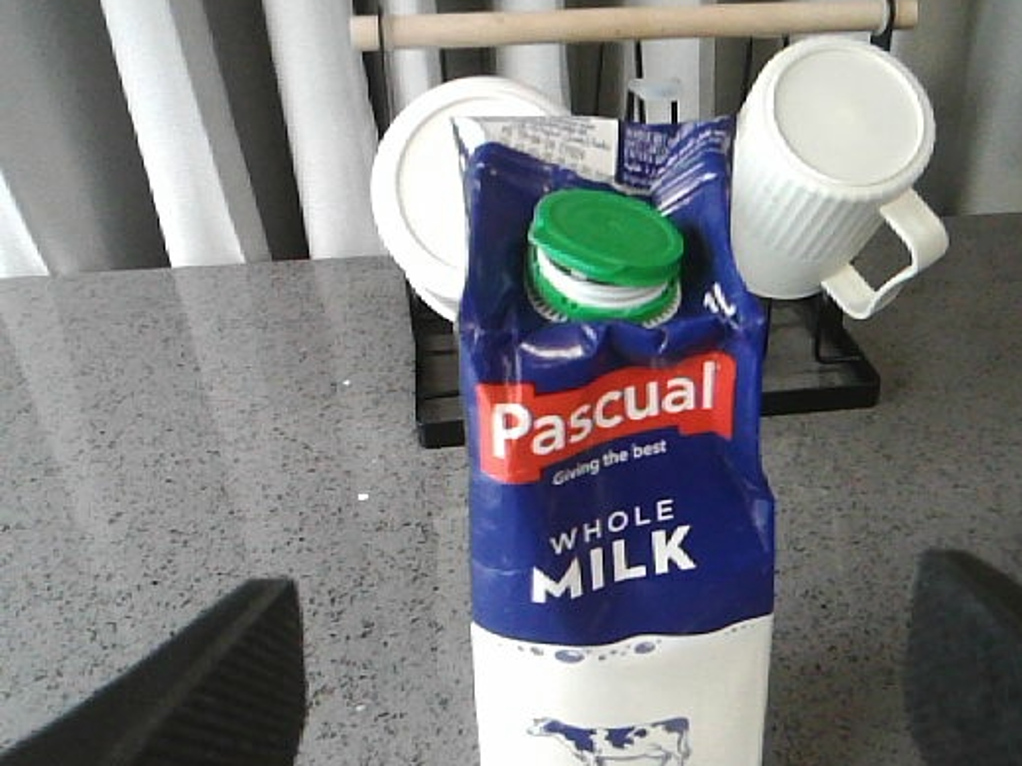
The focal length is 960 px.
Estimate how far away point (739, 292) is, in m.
0.179
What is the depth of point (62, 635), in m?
0.350
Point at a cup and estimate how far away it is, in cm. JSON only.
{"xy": [837, 128], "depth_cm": 37.9}
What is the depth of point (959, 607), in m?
0.095
